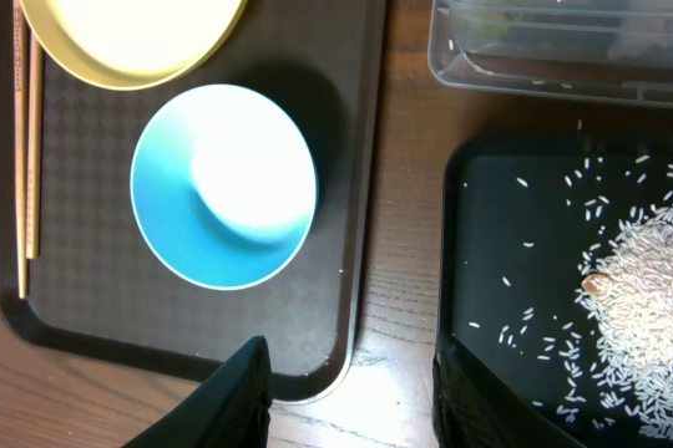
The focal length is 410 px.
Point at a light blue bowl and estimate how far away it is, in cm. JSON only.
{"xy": [224, 178], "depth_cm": 28.2}
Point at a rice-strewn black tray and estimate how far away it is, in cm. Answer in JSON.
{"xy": [504, 215], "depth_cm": 24.5}
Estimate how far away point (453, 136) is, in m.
0.25
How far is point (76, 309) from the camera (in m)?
0.33
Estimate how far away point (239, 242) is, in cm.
28.5
